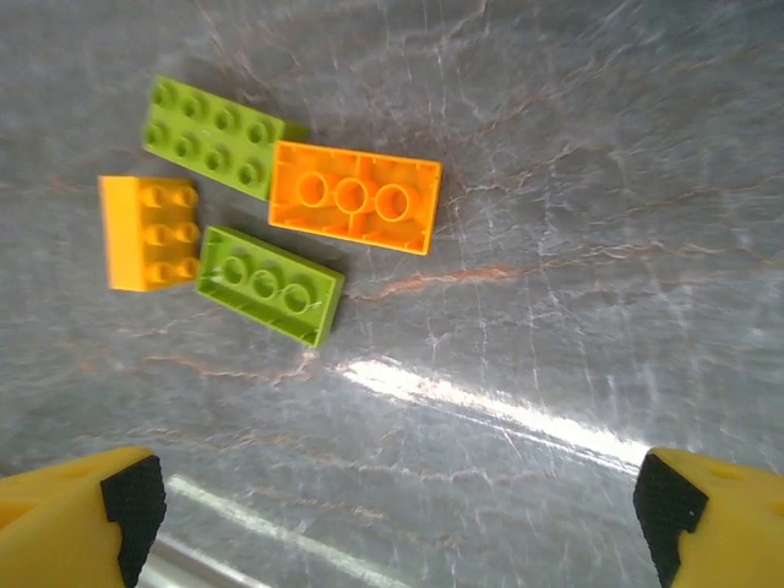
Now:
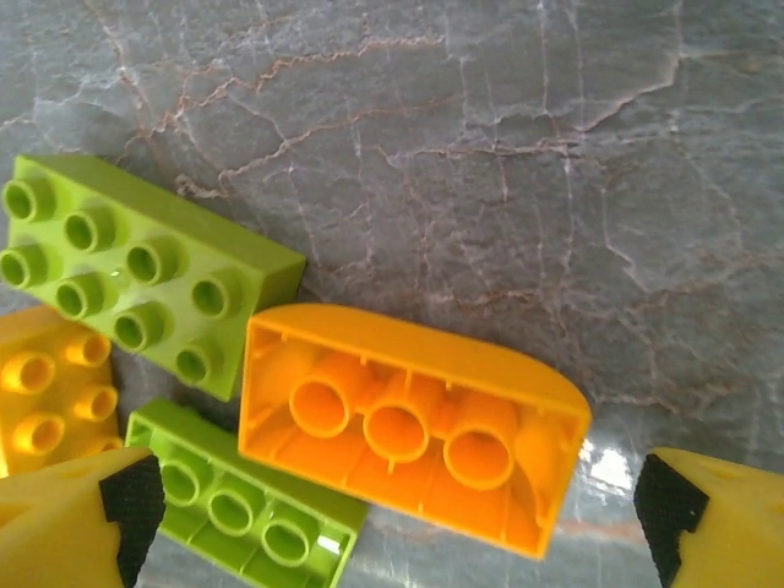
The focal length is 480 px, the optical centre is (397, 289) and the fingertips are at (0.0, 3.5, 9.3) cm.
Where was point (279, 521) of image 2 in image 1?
[292, 285]
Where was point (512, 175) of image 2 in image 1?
[413, 67]
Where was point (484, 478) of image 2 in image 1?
[396, 214]
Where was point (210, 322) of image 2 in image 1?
[256, 147]
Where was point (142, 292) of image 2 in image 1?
[220, 139]
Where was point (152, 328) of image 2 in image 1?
[225, 157]
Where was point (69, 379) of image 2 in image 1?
[172, 210]
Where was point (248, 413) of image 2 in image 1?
[275, 199]
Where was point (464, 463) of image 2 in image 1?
[386, 208]
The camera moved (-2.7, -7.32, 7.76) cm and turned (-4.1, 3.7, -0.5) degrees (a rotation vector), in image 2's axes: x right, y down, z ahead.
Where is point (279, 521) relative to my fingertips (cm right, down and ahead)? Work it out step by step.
Same point in image 1: (292, 285)
Lens distortion: small
With the camera's turn undone = (292, 285) rotated by (4.1, -3.7, 0.5) degrees = (259, 249)
Shift in y = 249 − 521 = -272 px
Pixels from centre = 249 − 289 = -40 px
Depth = (focal length × move down − pixels from centre × move ahead) / shift = (480 × (-7.32) − (-40) × 7.76) / (-272) = (-3513.6 − (-310.4)) / (-272) = -3203.2 / (-272) = 11.8 cm
Right of the camera = (x − centre x) × depth / focal length = (279 − 397) × 11.8 / 480 = -2.9 cm
Down from the camera = (y − centre y) × depth / focal length = (521 − 289) × 11.8 / 480 = 5.7 cm
From the fingertips = (right, down, depth) − fingertips = (-2.9, 5.7, 11.8) − (0.0, 3.5, 9.3) = (-2.9, 2.2, 2.5) cm
Between the fingers? no
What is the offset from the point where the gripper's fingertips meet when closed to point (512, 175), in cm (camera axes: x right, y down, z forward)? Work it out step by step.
Same point in image 1: (413, 67)
Lens distortion: small
With the camera's turn undone = (413, 67) rotated by (4.1, -3.7, 0.5) degrees = (384, 24)
Shift in y = 24 − 175 = -151 px
Pixels from centre = 24 − 289 = -265 px
Depth = (focal length × move down − pixels from centre × move ahead) / shift = (480 × (-7.32) − (-265) × 7.76) / (-151) = (-3513.6 − (-2056.4)) / (-151) = -1457.2 / (-151) = 9.7 cm
Right of the camera = (x − centre x) × depth / focal length = (512 − 397) × 9.7 / 480 = 2.3 cm
Down from the camera = (y − centre y) × depth / focal length = (175 − 289) × 9.7 / 480 = -2.3 cm
From the fingertips = (right, down, depth) − fingertips = (2.3, -2.3, 9.7) − (0.0, 3.5, 9.3) = (2.3, -5.8, 0.4) cm
Between the fingers? no
